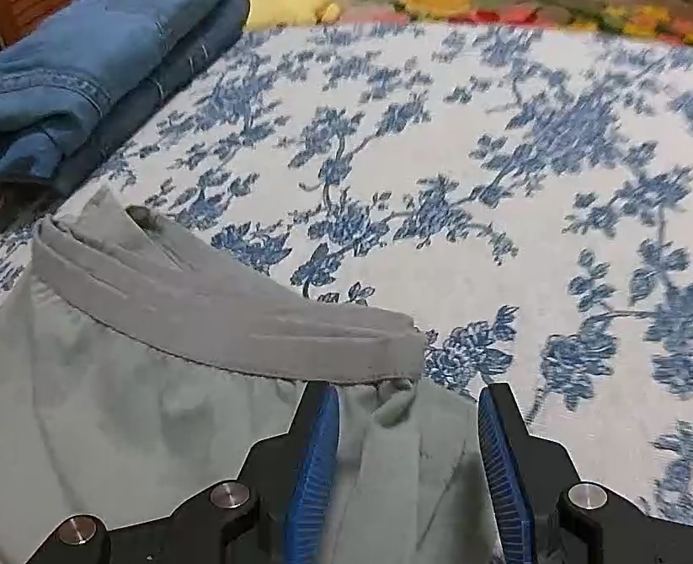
Of pixel x=643, y=416 and pixel x=359, y=121, the camera is farther from pixel x=359, y=121.
The distance from the camera to pixel x=145, y=346 is 0.172 m.
From the look of it, pixel x=18, y=190 is 0.345 m from the camera.
The camera is separated from pixel x=580, y=498 by 0.072 m.
Pixel x=176, y=167 and pixel x=643, y=416 are 0.275 m apart.
